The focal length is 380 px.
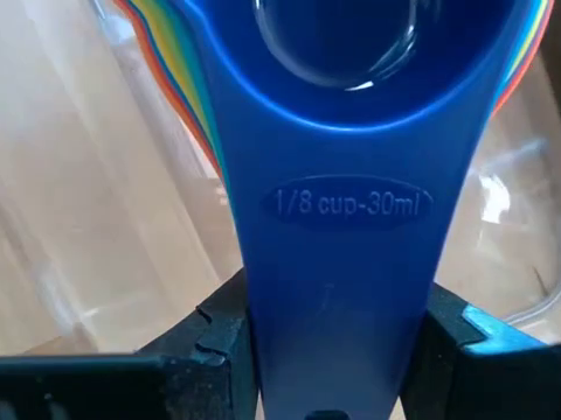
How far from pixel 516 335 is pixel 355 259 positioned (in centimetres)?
3.0

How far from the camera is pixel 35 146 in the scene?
0.164 metres

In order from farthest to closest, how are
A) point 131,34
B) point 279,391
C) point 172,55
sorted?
point 131,34
point 279,391
point 172,55

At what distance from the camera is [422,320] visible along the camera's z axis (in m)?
0.072

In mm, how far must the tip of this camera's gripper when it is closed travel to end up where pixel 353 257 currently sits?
43

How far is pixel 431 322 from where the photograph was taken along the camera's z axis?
2.74 inches

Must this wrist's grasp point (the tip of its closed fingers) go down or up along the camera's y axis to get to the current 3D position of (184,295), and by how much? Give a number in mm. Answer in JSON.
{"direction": "down", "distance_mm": 20}

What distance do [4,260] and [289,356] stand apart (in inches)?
6.13

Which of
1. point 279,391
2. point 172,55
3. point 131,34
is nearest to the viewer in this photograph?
point 172,55

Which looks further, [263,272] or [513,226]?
[513,226]

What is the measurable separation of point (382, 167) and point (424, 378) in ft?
0.139

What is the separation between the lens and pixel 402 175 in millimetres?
61

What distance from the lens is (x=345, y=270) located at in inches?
2.73

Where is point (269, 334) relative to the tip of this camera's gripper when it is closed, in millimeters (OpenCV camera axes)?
(-14, 7, -31)

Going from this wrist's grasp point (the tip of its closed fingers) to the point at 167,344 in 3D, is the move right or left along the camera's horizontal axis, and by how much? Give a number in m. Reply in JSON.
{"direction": "left", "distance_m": 0.030}

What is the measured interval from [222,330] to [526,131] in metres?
0.158

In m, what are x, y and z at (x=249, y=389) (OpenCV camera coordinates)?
(-0.006, 0.037, 0.077)

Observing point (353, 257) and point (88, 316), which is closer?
point (353, 257)

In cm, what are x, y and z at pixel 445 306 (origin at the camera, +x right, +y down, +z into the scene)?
(3.3, 1.9, 7.5)

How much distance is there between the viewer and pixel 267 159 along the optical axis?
6.1 centimetres

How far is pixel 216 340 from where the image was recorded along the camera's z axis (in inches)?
2.42

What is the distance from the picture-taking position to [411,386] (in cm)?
7.7

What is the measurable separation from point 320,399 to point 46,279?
0.143 m

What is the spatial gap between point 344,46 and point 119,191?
0.130 metres

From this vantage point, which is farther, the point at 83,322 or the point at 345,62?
the point at 83,322

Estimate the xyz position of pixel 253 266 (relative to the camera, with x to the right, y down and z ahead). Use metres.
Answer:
(-0.005, 0.010, 0.070)

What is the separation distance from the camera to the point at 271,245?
6.8 cm
